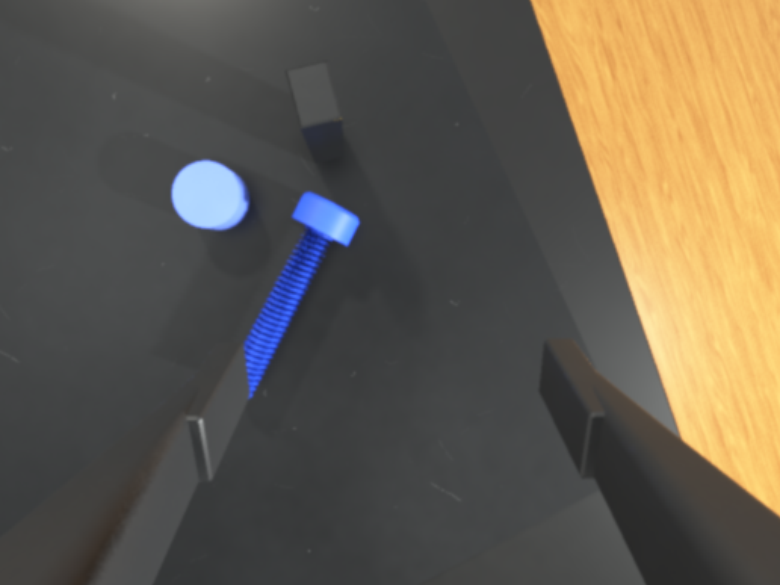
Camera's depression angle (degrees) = 84
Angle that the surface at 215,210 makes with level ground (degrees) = 0
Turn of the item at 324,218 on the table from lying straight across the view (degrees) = 63
